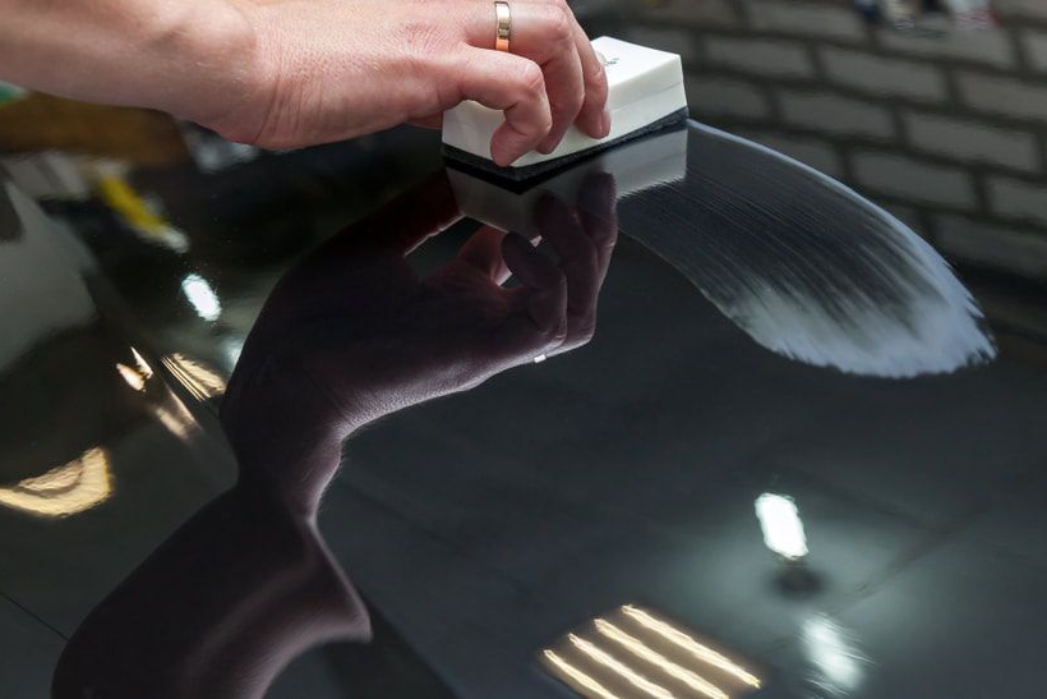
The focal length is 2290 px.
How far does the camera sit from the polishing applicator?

782 millimeters

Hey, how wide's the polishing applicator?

39 millimeters

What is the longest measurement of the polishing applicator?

85 millimeters

